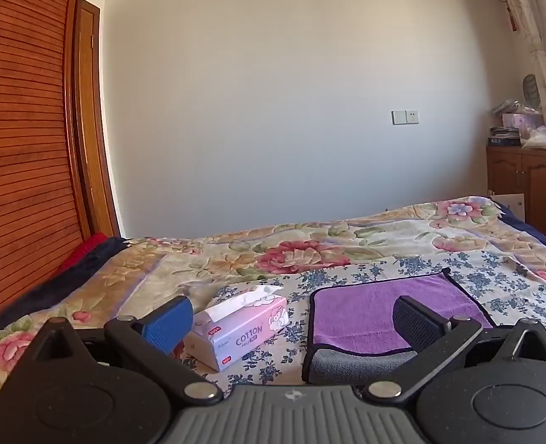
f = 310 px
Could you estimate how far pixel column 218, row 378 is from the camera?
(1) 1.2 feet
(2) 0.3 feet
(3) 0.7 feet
(1) 1.2 feet

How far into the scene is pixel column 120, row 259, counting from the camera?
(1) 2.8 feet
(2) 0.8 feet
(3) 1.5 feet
(1) 2.8 feet

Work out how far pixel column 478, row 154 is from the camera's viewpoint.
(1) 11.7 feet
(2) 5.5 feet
(2) 5.5 feet

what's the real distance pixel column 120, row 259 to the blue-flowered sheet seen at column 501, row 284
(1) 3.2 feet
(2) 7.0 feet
(1) 3.2 feet

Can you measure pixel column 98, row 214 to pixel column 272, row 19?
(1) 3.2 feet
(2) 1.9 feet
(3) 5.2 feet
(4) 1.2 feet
(3) 5.2 feet

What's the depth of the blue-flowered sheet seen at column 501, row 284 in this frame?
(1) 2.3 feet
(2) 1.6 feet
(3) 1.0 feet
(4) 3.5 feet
(2) 1.6 feet

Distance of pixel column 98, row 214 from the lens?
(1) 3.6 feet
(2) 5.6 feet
(2) 5.6 feet

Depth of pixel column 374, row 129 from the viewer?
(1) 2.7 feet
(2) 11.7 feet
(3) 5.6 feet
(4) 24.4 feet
(3) 5.6 feet

